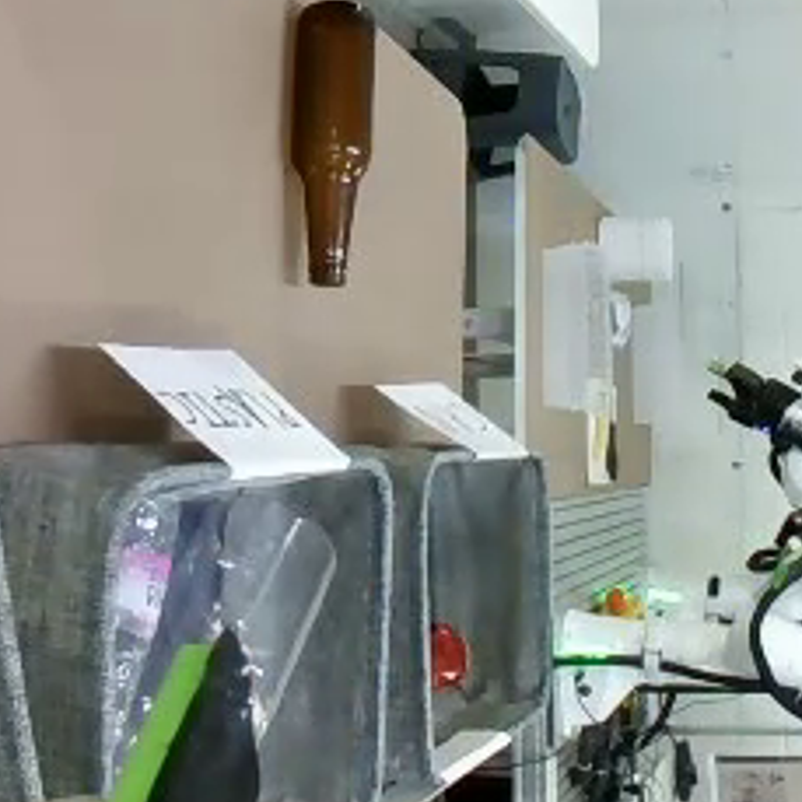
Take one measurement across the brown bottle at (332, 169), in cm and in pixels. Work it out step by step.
True size: about 19.7 cm
Edge pixels: (332, 1), (332, 285)
Size in pixels = 285 - 1 = 284 px
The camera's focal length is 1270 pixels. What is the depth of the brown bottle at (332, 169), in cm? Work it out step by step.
Depth = focal length * true size / size in pixels = 1270 * 19.7 / 284 = 88.1 cm
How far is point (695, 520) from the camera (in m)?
3.604
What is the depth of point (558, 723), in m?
2.081
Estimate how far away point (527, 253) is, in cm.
212.0
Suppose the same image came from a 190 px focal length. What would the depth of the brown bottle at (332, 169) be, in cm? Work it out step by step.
Depth = focal length * true size / size in pixels = 190 * 19.7 / 284 = 13.2 cm
